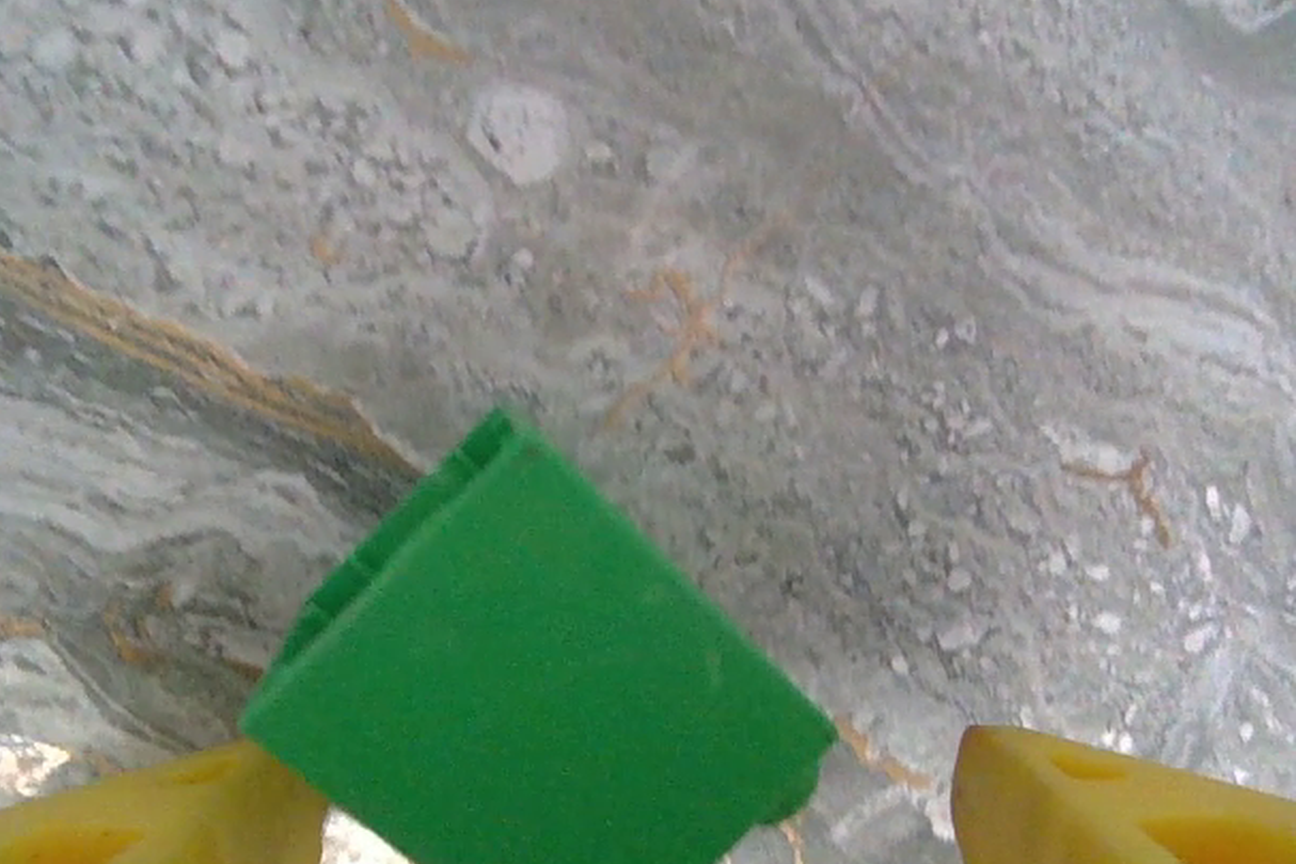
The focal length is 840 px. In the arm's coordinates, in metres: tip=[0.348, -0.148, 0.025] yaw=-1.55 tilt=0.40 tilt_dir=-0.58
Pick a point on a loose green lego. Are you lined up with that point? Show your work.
Loose green lego: at (539, 717)
Going straight down, the gripper lands at: (635, 777)
Offset right in the picture ≈ -0.013 m
Offset up in the picture ≈ 0.017 m
Picture right, in the arm's axes = (cos(yaw), sin(yaw)) = (cos(-1.55), sin(-1.55)) = (0.021, -1.000)
Picture up, in the arm's axes = (-sin(yaw), cos(yaw)) = (1.000, 0.021)
Move = offset right × picture right + offset up × picture up = -0.013 × (0.021, -1.000) + 0.017 × (1.000, 0.021) = (0.017, 0.013) m
New position = tip + move = (0.348, -0.148) + (0.017, 0.013) = (0.365, -0.135) m
Distance to move = √(0.017² + 0.013²) = 0.021 m
Lined up (within 0.02 m)? 0.021 ≥ 0.02, so no
